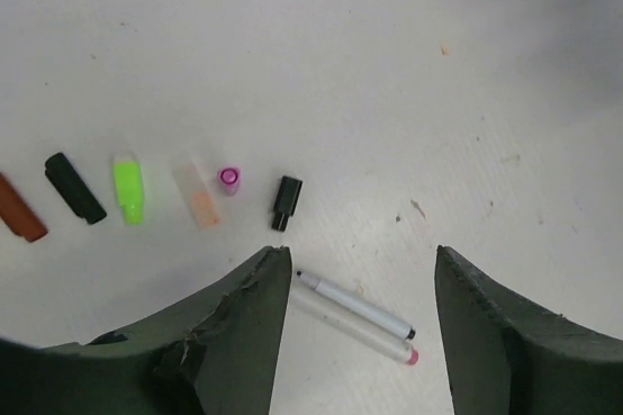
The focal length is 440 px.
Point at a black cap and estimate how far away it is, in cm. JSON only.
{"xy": [61, 173], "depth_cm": 23.7}
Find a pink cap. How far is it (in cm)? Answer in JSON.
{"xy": [228, 176], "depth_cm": 24.3}
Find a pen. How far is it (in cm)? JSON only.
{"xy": [398, 327], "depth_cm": 28.3}
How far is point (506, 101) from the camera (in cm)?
33.0
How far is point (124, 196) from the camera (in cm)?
24.4
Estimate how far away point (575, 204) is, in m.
0.335
